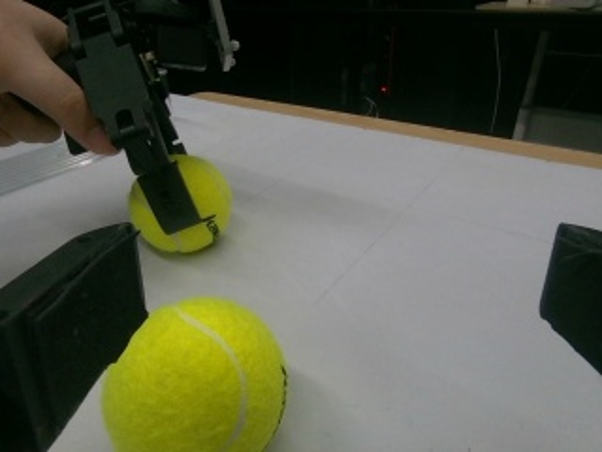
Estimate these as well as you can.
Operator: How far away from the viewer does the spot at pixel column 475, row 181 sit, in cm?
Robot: approximately 35.8 cm
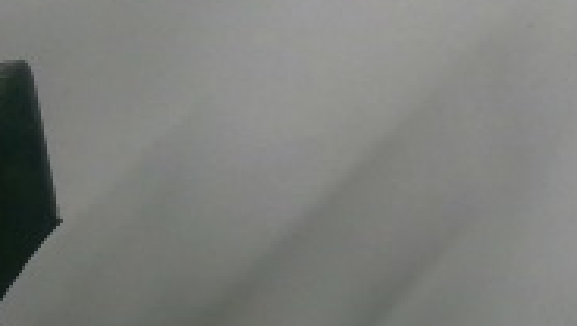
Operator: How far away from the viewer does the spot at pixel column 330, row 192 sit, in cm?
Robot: approximately 13.0 cm
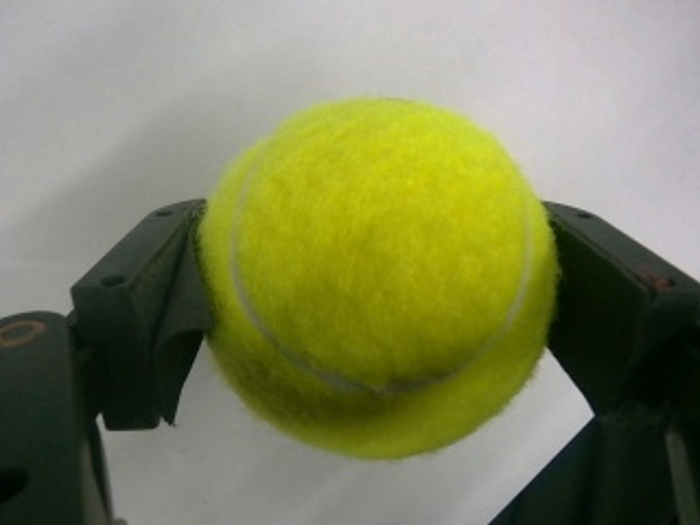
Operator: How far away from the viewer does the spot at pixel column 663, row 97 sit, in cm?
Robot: approximately 18.9 cm
